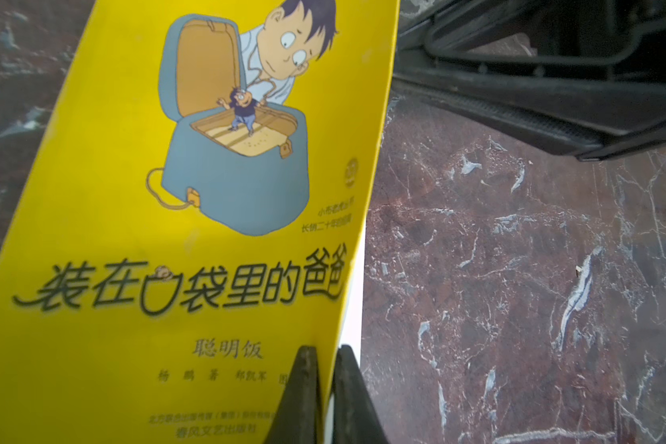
gripper to the yellow cover at pixel column 157, row 298 move?? left right up down fwd back Answer: 64 mm to the left, 10 mm up, 15 mm forward.
